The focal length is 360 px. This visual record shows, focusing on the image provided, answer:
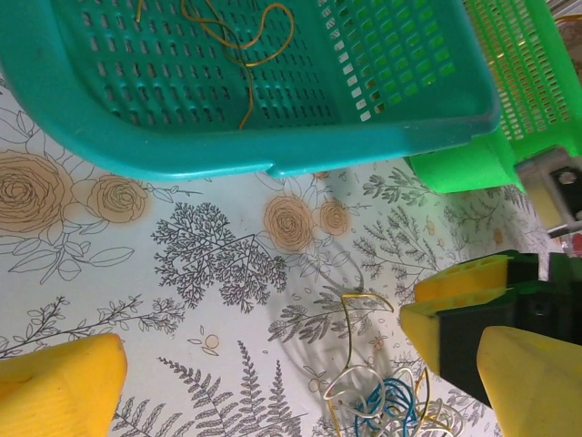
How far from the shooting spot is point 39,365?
7.4cm

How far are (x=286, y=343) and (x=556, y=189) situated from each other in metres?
0.163

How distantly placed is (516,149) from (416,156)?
7.94 inches

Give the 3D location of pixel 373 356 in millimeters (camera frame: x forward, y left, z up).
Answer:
(252, -57, -98)

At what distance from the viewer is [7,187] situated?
0.157 m

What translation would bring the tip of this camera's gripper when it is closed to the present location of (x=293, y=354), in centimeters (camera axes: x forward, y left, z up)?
(12.3, 0.2, -4.9)

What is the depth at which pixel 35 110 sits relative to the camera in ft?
0.255

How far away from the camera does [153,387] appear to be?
0.169 m

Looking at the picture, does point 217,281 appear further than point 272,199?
No

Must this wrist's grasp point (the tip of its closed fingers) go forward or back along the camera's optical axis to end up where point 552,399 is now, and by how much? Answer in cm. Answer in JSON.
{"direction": "back", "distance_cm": 2.5}

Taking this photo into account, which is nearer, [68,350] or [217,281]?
[68,350]

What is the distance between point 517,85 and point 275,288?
41.2 cm

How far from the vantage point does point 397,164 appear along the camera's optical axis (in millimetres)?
330

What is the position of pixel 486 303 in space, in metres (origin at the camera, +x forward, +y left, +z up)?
(0.172, -0.094, -0.041)

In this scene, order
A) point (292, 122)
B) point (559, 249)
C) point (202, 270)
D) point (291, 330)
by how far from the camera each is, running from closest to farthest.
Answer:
point (202, 270)
point (291, 330)
point (292, 122)
point (559, 249)

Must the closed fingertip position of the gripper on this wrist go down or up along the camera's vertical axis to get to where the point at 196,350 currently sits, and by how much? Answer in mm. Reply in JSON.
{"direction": "down", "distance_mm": 34}

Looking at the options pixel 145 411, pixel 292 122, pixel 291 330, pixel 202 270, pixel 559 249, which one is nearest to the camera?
pixel 145 411

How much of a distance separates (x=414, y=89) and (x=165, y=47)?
0.570ft

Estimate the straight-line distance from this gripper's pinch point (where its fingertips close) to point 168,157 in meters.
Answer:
0.061

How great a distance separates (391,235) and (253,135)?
214 millimetres

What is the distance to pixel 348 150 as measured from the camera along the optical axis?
0.133m

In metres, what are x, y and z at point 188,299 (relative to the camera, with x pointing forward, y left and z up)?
(0.190, 0.057, -0.043)

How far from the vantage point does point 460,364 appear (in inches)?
7.06

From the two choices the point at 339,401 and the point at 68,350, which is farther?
the point at 339,401

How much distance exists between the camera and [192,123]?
21.5cm

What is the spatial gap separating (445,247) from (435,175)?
7.2 cm

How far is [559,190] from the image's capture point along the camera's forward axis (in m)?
0.161
